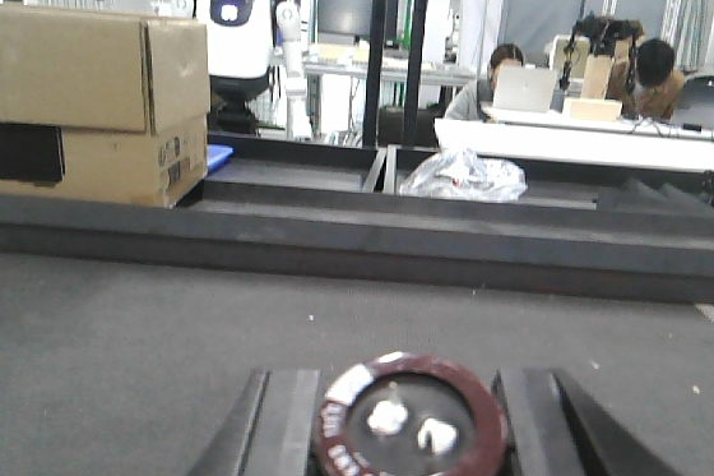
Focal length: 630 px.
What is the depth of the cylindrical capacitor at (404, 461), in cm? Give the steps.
Physical size: about 2.7 cm
Edges: (319, 461), (502, 461)
Size in pixels = 502 - 319 = 183 px
Distance from the camera = focal length * physical size / size in pixels = 630 * 2.7 / 183 = 9.3 cm
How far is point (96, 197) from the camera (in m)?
0.807
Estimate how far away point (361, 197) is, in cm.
104.2
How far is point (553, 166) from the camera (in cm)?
184.0
